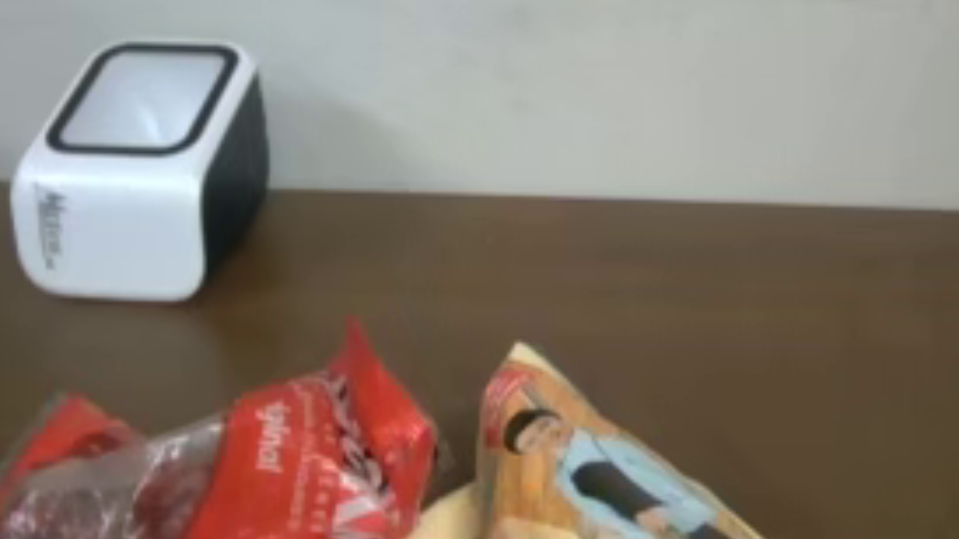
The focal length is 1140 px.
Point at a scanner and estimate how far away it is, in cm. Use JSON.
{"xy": [141, 169], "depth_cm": 49.7}
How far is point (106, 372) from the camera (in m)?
0.47
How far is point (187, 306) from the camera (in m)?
0.52
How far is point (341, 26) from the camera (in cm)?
59.2
